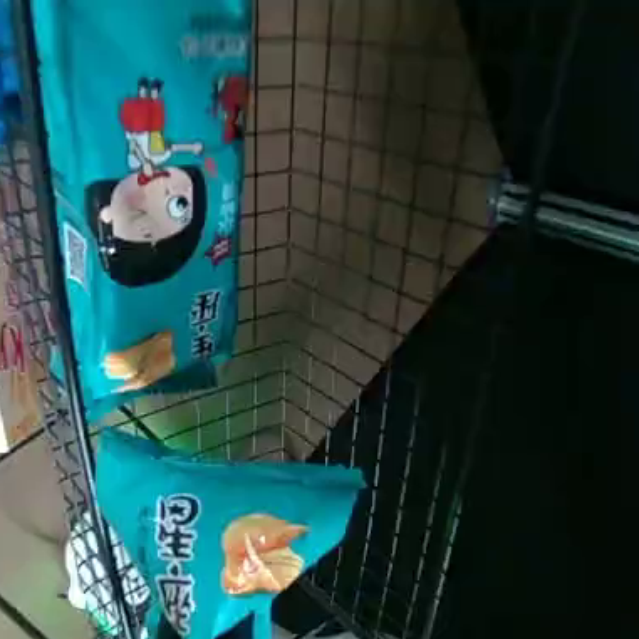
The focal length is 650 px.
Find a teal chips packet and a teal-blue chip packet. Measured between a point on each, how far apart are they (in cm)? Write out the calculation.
Teal chips packet: pixel (220, 534), depth ≈ 13.2 cm
Teal-blue chip packet: pixel (141, 72), depth ≈ 13.5 cm
Offset across the image ≈ 9.7 cm
Depth offset = 13.5 − 13.2 = 0.3 cm
Distance = √(offset across the image² + depth offset²) = √(9.7² + 0.3²) = 9.7 cm
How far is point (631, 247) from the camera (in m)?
0.754
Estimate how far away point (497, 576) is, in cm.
72.0
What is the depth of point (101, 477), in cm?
14.4
